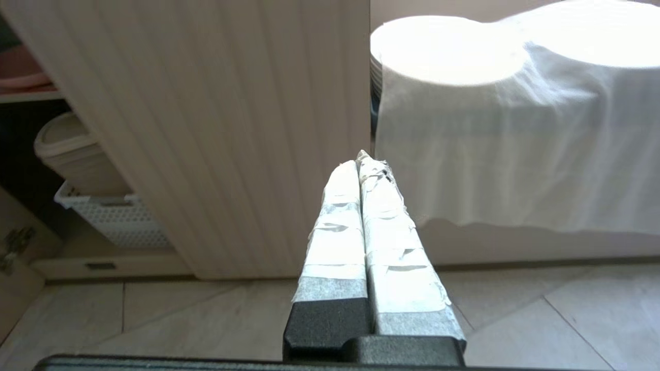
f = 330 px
How far does pixel [134, 266] lie from the point of view of this shot? Measure in centimetres. Roughly is fine. About 78 centimeters.
Tell me the distance from the camera to pixel [224, 263]. Measure in centimetres. Roughly is fine. Looks like 73 centimeters.
Pixel [72, 137] — depth? Measure in centimetres. Roughly is fine. Roughly 62 centimeters from the viewpoint.
How far off is pixel [439, 133] from whoever took this picture? Measure in centimetres. Roughly is fine. 49 centimeters or so.
Estimate the real-world distance between pixel [523, 81] and pixel [439, 133]. Measure in centimetres. Roughly is fine. 14 centimeters
Are the camera and pixel [523, 81] more than 20 centimeters apart? (Y/N) Y.
